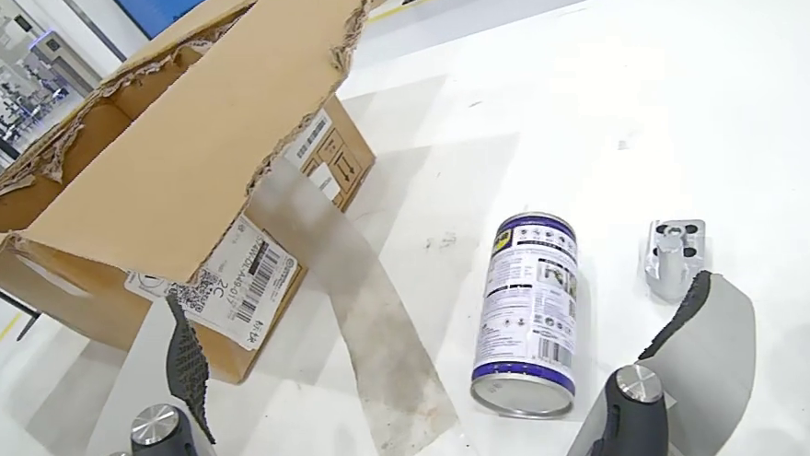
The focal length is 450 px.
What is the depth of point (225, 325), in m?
0.303
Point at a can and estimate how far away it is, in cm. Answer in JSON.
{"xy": [533, 312], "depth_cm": 19.7}
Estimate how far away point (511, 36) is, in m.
0.460
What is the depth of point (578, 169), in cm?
29.6
